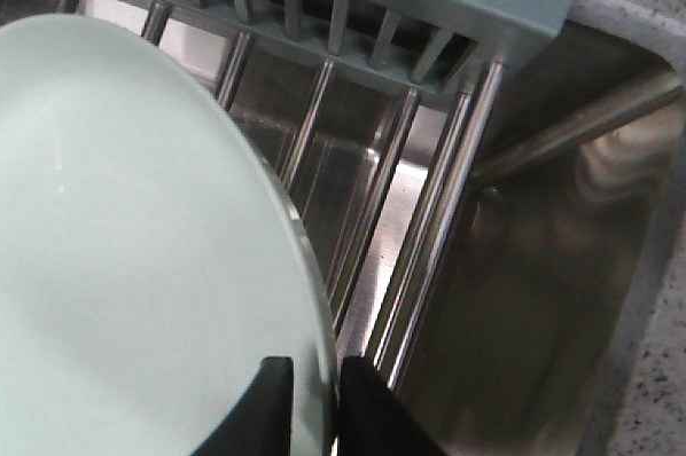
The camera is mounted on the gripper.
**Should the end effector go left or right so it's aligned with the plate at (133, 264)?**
left

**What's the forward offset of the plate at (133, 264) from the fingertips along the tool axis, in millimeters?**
52

